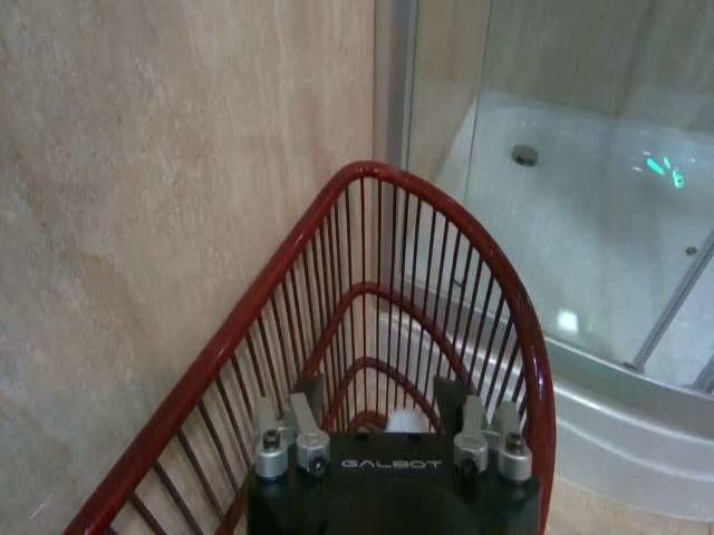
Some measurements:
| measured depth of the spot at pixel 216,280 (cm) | 27.6 |
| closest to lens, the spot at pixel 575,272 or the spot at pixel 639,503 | spot at pixel 575,272 |
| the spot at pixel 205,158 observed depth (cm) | 23.9 |
